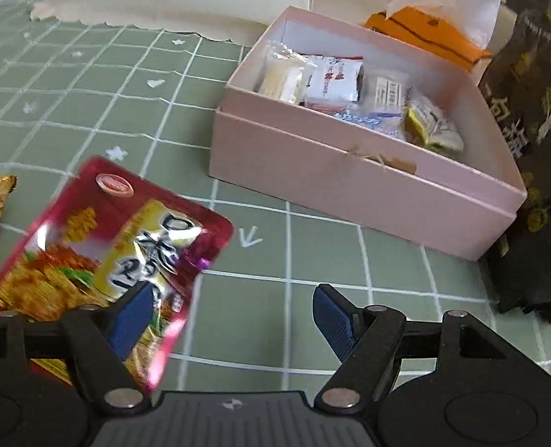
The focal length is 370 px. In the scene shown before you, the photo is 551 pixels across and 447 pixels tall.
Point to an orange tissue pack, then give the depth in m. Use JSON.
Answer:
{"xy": [425, 27], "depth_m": 0.350}

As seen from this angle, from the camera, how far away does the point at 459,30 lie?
1.097 ft

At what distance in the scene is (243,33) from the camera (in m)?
0.37

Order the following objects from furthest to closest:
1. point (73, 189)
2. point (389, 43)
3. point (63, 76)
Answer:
point (389, 43), point (63, 76), point (73, 189)

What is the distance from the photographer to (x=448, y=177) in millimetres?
194

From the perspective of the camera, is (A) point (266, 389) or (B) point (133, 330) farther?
(A) point (266, 389)

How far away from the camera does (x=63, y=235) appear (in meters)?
0.17

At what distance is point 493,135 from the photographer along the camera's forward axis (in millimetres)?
243

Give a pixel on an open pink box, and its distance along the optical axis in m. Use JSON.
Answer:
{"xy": [352, 185], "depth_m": 0.213}

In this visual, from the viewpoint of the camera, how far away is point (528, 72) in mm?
238

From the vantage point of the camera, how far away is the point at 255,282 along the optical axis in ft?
0.62

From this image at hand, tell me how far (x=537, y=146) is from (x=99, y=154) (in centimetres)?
31.4

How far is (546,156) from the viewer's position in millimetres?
204

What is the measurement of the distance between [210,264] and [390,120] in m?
0.16

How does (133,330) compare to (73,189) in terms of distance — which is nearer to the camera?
(133,330)

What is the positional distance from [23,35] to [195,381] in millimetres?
434

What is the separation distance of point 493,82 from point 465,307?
0.22m

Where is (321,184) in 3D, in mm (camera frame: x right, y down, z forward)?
(28, -23, 217)

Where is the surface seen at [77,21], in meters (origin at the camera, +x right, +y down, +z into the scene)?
(-0.246, -0.256, 0.363)
